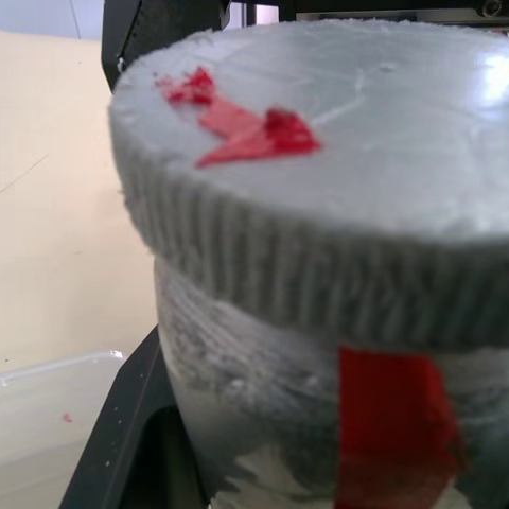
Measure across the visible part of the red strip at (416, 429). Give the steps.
Real size: about 1.6 cm
Endpoints: (342, 428), (458, 431)
Apparent size = sqrt((458 - 342)^2 + (431 - 428)^2) = 116 px
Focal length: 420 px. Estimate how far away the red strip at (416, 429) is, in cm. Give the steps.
Depth = focal length * real size / apparent size = 420 * 1.6 / 116 = 5.8 cm
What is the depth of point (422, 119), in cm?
6.0
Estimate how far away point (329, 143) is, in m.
0.056
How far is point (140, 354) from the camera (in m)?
0.072
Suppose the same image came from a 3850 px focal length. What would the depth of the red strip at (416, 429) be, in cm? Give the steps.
Depth = focal length * real size / apparent size = 3850 * 1.6 / 116 = 53.1 cm
